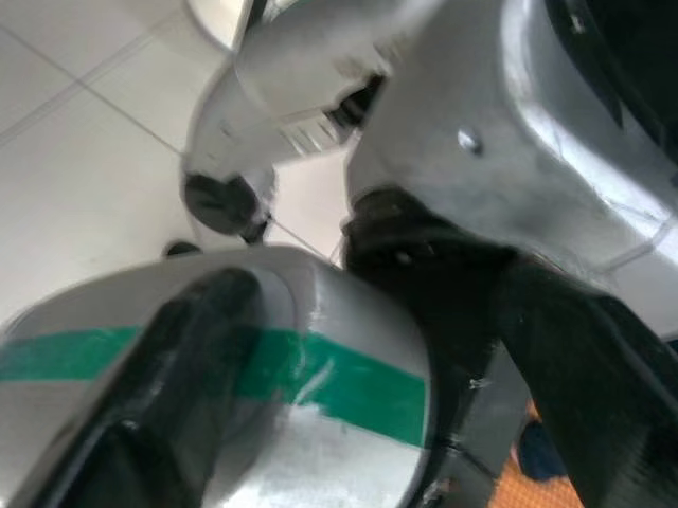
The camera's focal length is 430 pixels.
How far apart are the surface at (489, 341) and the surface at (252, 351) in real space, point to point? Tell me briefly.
I get 56 millimetres.

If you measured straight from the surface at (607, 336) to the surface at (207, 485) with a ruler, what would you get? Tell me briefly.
~70 millimetres

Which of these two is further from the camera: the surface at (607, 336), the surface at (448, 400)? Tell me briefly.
the surface at (448, 400)

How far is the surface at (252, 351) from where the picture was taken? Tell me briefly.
Somewhere near 93 millimetres.

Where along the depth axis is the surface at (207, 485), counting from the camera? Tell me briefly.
Estimated at 74 millimetres.

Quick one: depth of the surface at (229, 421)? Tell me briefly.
The depth is 85 millimetres.

